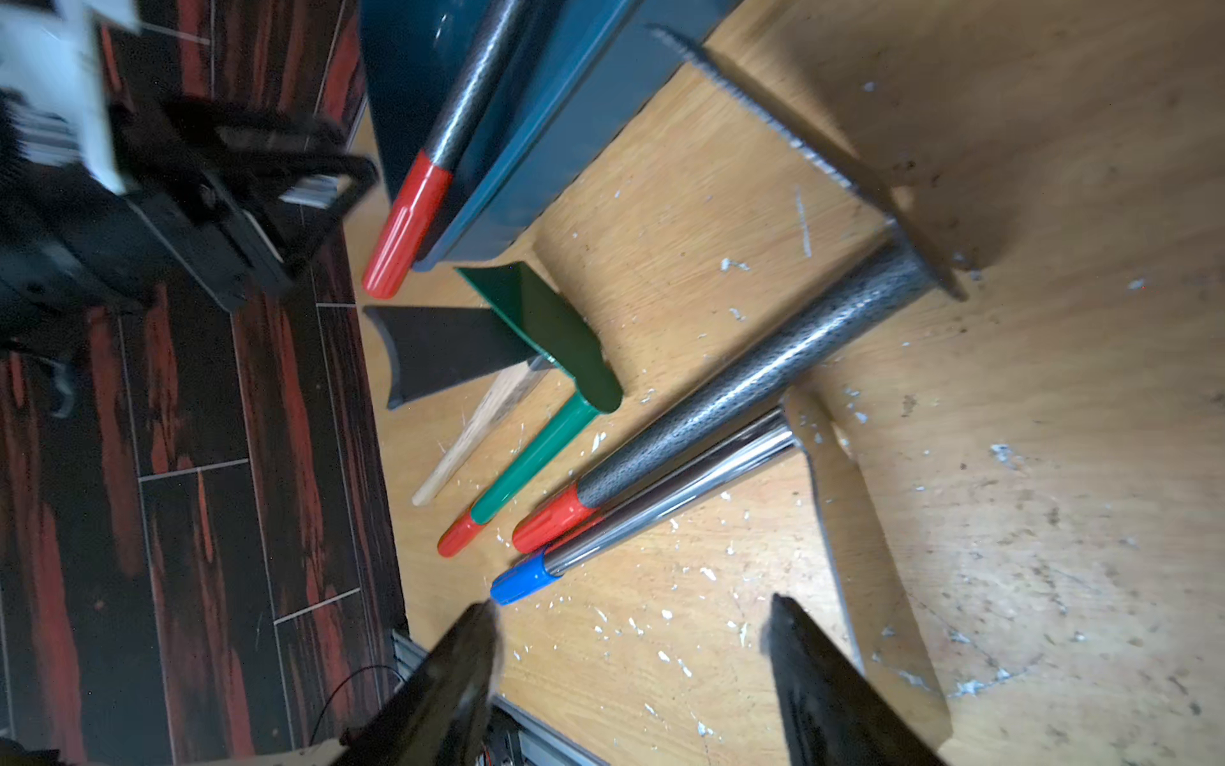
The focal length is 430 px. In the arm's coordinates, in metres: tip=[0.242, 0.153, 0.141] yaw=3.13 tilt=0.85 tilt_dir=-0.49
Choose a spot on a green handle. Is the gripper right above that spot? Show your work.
Green handle: pixel (576, 413)
Where the gripper would land: (841, 477)
Offset right in the image ~ -0.158 m
Offset up in the image ~ 0.008 m
Image right, in the arm's axes = (cos(yaw), sin(yaw)) = (cos(3.13), sin(3.13)) = (-1.000, 0.012)
Image up, in the arm's axes = (-sin(yaw), cos(yaw)) = (-0.012, -1.000)
Move = offset right * image right + offset up * image up = -0.158 * (-1.000, 0.012) + 0.008 * (-0.012, -1.000) = (0.158, -0.010) m
Target = tip + move = (0.242, 0.153) + (0.158, -0.010) = (0.400, 0.143) m
Length of the move = sqrt(0.158**2 + (-0.010)**2) = 0.158 m
Lined up (within 0.02 m)? 0.158 >= 0.02, so no
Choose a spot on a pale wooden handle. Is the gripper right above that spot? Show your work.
Pale wooden handle: pixel (508, 394)
Where the gripper would land: (841, 477)
Offset right in the image ~ -0.246 m
Offset up in the image ~ 0.010 m
Image right, in the arm's axes = (cos(yaw), sin(yaw)) = (cos(3.13), sin(3.13)) = (-1.000, 0.012)
Image up, in the arm's axes = (-sin(yaw), cos(yaw)) = (-0.012, -1.000)
Move = offset right * image right + offset up * image up = -0.246 * (-1.000, 0.012) + 0.010 * (-0.012, -1.000) = (0.246, -0.013) m
Target = tip + move = (0.242, 0.153) + (0.246, -0.013) = (0.488, 0.140) m
Length of the move = sqrt(0.246**2 + (-0.013)**2) = 0.246 m
Lined up (within 0.02 m)? 0.246 >= 0.02, so no
